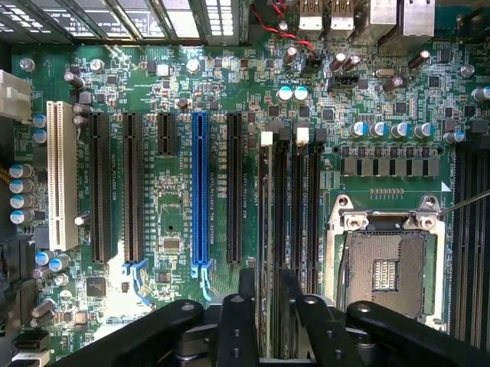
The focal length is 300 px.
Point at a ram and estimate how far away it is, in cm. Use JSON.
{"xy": [268, 251], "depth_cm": 18.8}
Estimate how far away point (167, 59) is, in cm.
18.3
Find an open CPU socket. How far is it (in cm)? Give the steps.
Position in the image: (387, 271)
Edge pixels: (326, 256), (443, 261)
Apparent size = √((443 − 326)² + (261 − 256)²) = 117 px
Actual size ≈ 7.6 cm
Depth = focal length × actual size ÷ apparent size = 300 × 7.6 ÷ 117 = 19.5 cm
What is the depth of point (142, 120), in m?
0.185
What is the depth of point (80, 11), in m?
0.147
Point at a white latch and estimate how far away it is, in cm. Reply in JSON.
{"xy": [266, 138], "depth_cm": 16.7}
